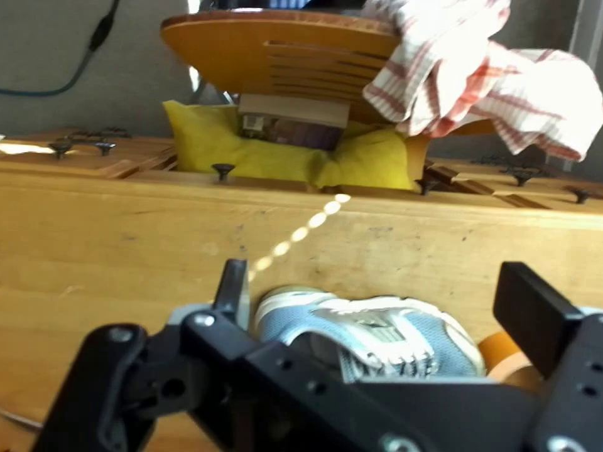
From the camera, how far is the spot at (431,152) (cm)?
118.8 centimetres or so.

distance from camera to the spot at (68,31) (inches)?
Close to 43.6 inches.

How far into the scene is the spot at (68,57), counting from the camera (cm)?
112.2 centimetres or so.

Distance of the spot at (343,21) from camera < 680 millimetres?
Yes

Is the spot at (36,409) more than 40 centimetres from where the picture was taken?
Yes

